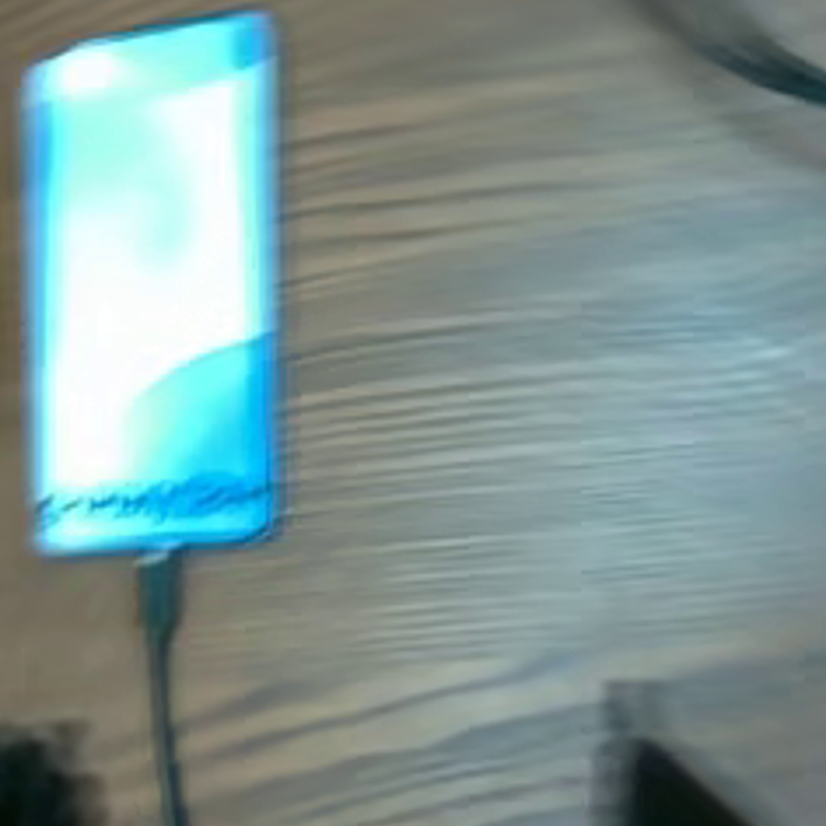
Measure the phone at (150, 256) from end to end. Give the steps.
True size ≈ 16.0 cm
Edges: (150, 29), (150, 551)
Size in the image = 551 - 29 = 522 px
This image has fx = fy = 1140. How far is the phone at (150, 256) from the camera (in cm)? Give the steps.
Depth = focal length × true size / size in the image = 1140 × 16.0 / 522 = 34.9 cm
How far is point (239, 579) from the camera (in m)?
0.324
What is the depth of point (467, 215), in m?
0.319
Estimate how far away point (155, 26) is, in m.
0.359
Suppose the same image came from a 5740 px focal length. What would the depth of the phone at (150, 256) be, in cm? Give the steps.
Depth = focal length × true size / size in the image = 5740 × 16.0 / 522 = 175.9 cm
